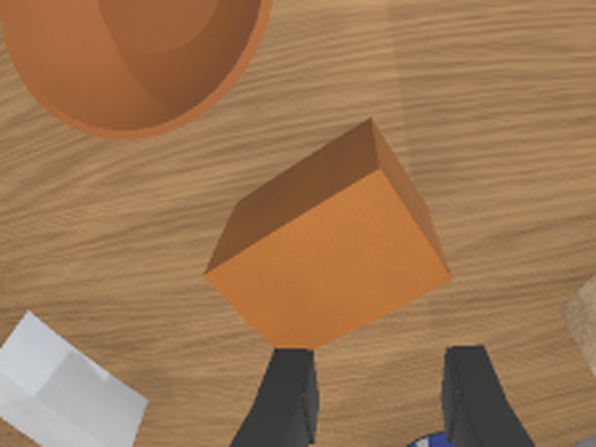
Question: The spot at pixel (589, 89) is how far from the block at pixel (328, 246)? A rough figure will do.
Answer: 11 cm

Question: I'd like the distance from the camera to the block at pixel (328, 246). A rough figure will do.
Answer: 12 cm

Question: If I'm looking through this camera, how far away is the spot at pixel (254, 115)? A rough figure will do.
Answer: 15 cm

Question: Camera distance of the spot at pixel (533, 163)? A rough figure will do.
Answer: 15 cm

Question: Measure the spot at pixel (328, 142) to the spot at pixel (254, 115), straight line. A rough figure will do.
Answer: 3 cm

